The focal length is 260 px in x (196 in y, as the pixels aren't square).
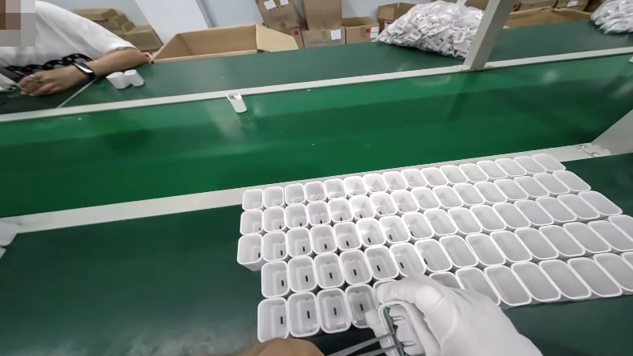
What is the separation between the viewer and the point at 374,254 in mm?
316

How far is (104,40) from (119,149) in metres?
0.647

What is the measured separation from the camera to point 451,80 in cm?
64.5

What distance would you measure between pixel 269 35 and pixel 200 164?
3.501ft

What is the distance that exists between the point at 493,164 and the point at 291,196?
11.83 inches

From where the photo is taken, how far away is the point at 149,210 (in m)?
0.395

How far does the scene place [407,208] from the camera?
1.171ft

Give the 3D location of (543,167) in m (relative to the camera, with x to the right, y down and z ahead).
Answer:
(0.316, -0.020, 0.339)

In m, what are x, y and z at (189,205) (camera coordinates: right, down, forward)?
(-0.184, 0.052, 0.387)

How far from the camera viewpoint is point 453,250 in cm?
30.7

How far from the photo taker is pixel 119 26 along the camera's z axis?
2.704m

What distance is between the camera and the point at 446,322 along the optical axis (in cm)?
16.2

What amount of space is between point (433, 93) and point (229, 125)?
1.666 ft

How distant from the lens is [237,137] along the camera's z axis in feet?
1.809

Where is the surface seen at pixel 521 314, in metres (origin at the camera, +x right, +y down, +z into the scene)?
(0.208, 0.182, 0.260)

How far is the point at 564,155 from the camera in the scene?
40.6 cm
